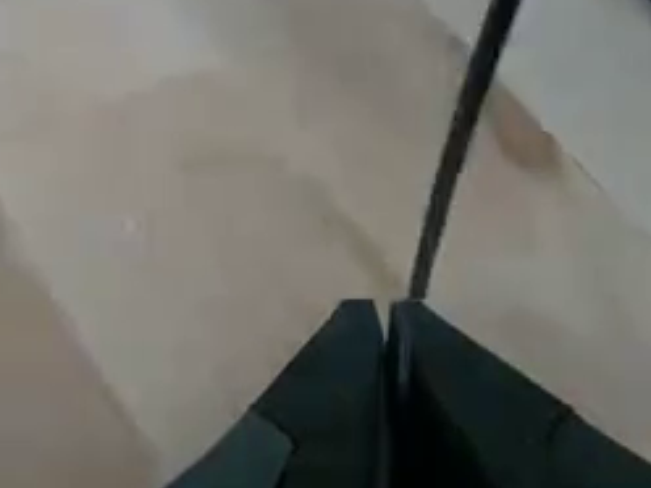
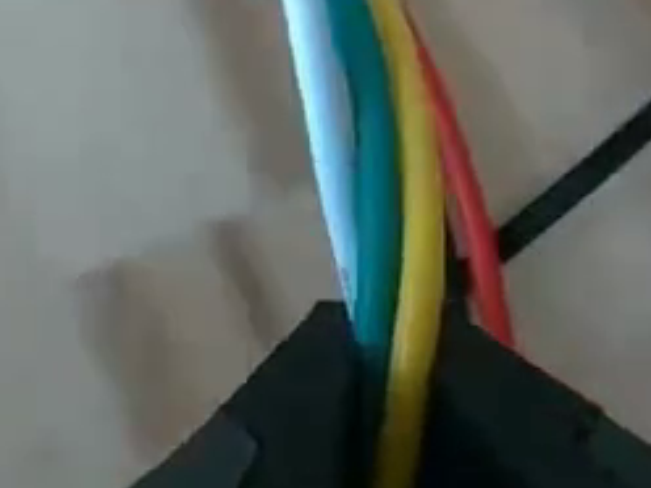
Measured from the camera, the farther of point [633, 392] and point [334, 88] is point [633, 392].
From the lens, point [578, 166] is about 14.6 cm away.
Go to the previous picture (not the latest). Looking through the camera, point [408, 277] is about 12.8 cm away.
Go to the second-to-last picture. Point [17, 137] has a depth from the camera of 12.0 cm.
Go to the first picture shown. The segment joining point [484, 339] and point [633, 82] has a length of 7.4 cm.
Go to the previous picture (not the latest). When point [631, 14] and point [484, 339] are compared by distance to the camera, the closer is point [484, 339].
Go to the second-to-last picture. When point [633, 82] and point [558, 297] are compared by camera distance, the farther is point [633, 82].
